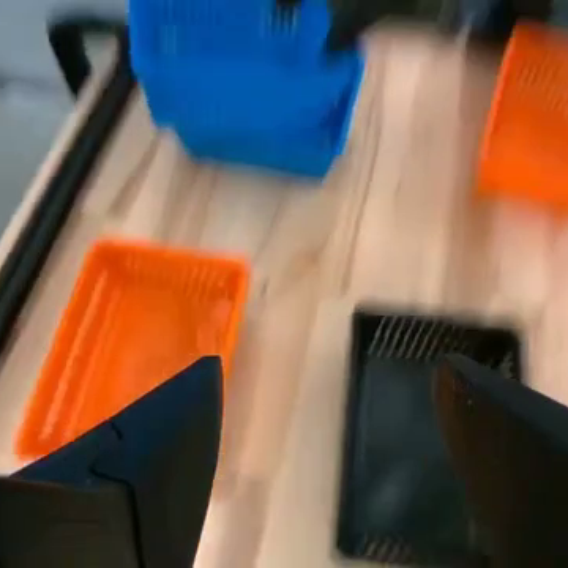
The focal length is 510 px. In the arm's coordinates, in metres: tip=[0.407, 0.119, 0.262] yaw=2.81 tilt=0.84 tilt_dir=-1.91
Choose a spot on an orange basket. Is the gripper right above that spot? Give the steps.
Orange basket: pixel (152, 316)
Where the gripper would land: (295, 505)
Gap right in the picture ≈ -0.108 m
Gap up in the picture ≈ 0.134 m
Picture right, in the arm's axes = (cos(yaw), sin(yaw)) = (cos(2.81), sin(2.81)) = (-0.946, 0.326)
Picture up, in the arm's axes = (-sin(yaw), cos(yaw)) = (-0.326, -0.946)
Move = gap right · picture right + gap up · picture up = -0.108 · (-0.946, 0.326) + 0.134 · (-0.326, -0.946) = (0.058, -0.162) m
Goal = tip + move = (0.407, 0.119) + (0.058, -0.162) = (0.465, -0.043) m
Distance to move = √(0.058² + (-0.162)²) = 0.172 m
Lined up (within 0.02 m)? 0.172 ≥ 0.02, so no
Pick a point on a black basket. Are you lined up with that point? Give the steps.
Black basket: pixel (404, 521)
Where the gripper would land: (295, 505)
Gap right in the picture ≈ 0.071 m
Gap up in the picture ≈ -0.010 m
Picture right, in the arm's axes = (cos(yaw), sin(yaw)) = (cos(2.81), sin(2.81)) = (-0.946, 0.326)
Picture up, in the arm's axes = (-sin(yaw), cos(yaw)) = (-0.326, -0.946)
Move = gap right · picture right + gap up · picture up = 0.071 · (-0.946, 0.326) + (-0.010) · (-0.326, -0.946) = (-0.064, 0.033) m
Goal = tip + move = (0.407, 0.119) + (-0.064, 0.033) = (0.343, 0.152) m
Distance to move = √((-0.064)² + 0.033²) = 0.072 m
Lined up (within 0.02 m)? 0.072 ≥ 0.02, so no
